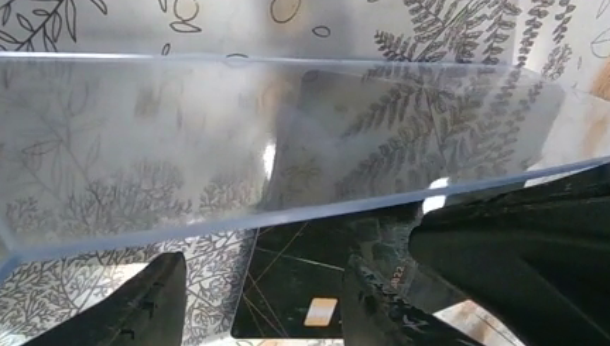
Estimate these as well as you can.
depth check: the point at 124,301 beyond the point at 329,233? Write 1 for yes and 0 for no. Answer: 0
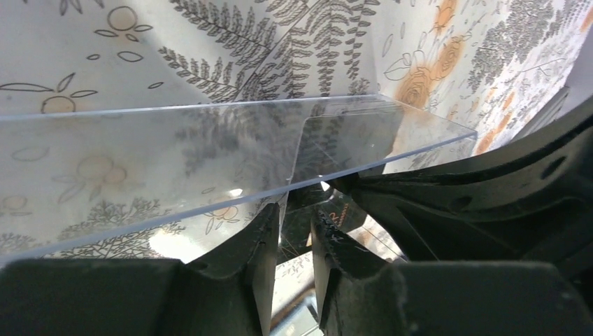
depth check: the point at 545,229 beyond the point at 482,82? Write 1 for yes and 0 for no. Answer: 0
